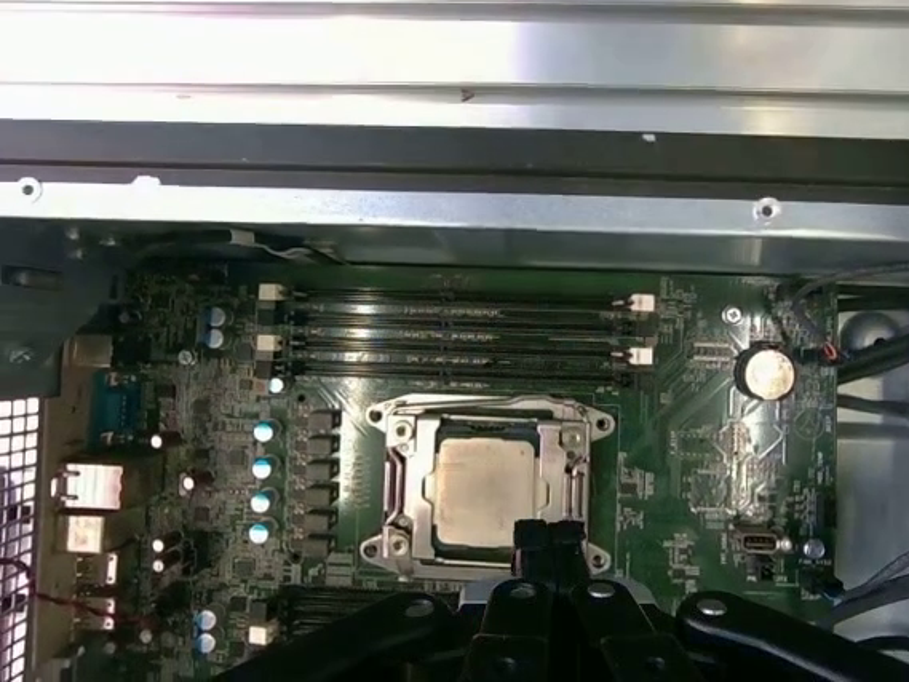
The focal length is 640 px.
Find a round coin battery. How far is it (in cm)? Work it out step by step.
Location: (766, 372)
Opposite edges: (734, 372), (796, 372)
Apparent size = 796 - 734 = 62 px
True size ~ 2.4 cm
Distance from the camera = focal length * true size / apparent size = 640 * 2.4 / 62 = 24.8 cm
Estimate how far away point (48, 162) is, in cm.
11.9
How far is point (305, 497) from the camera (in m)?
0.257
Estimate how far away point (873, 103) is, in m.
0.288
